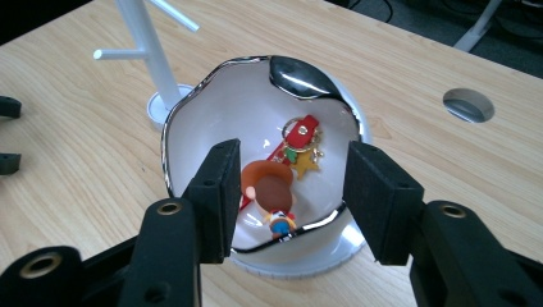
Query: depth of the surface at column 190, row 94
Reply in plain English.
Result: The surface at column 190, row 94 has a depth from the camera of 0.196 m.
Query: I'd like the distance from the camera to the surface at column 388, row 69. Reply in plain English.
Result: Looking through the camera, the surface at column 388, row 69 is about 0.327 m away.
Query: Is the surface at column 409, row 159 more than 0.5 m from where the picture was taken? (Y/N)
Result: N
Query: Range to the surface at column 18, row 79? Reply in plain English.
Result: From where the picture was taken, the surface at column 18, row 79 is about 0.354 m away.
